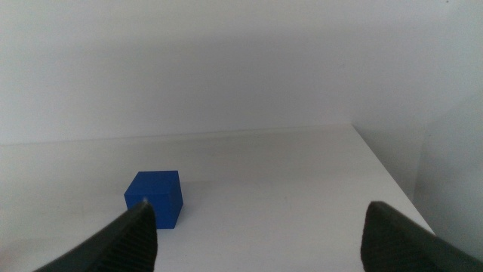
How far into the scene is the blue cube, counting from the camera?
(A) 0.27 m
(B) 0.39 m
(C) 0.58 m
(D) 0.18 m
(B)
